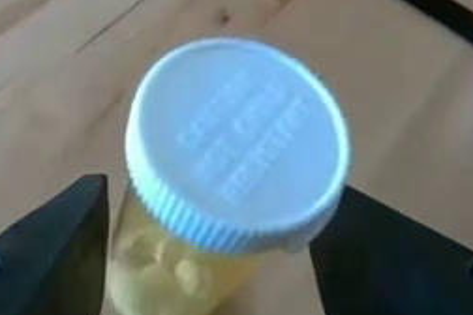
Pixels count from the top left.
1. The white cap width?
About 2.7 centimetres across.
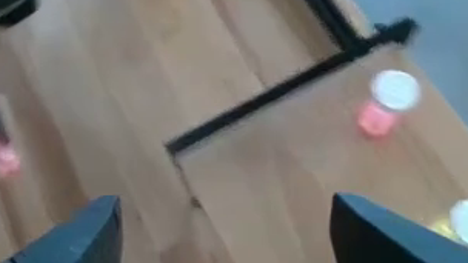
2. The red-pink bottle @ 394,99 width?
About 2.4 centimetres across.
